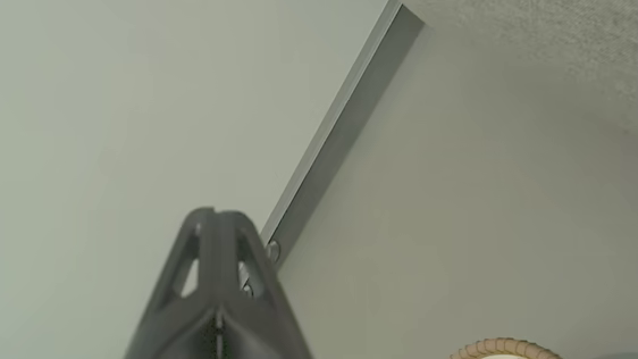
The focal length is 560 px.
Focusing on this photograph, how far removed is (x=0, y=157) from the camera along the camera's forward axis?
61.8 centimetres

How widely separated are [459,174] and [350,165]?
198 mm

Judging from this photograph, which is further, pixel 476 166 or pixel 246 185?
pixel 246 185

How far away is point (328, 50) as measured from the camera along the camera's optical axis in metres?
0.72

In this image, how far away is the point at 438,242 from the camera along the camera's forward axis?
0.67 meters

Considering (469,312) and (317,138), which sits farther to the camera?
(317,138)

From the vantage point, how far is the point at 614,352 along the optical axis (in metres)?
0.50

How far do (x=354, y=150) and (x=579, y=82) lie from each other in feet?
1.89

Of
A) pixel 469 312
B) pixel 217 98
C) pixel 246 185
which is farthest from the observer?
pixel 246 185

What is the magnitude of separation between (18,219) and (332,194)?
1.468 ft

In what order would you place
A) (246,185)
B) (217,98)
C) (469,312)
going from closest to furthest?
1. (469,312)
2. (217,98)
3. (246,185)

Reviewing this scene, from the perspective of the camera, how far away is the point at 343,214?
2.692 feet

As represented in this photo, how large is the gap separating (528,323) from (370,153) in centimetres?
31.7

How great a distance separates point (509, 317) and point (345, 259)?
257mm

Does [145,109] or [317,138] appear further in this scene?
[317,138]

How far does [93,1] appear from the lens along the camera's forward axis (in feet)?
1.89

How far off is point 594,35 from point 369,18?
51.3 cm

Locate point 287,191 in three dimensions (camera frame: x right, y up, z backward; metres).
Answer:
(-0.045, -0.018, -0.812)

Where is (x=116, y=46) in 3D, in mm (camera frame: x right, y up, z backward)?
(-229, 154, -609)

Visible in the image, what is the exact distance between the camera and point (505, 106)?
0.65 metres

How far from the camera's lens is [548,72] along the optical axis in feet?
0.94

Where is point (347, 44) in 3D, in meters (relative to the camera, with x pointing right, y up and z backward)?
(0.035, 0.169, -0.725)

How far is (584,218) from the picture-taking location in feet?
1.80
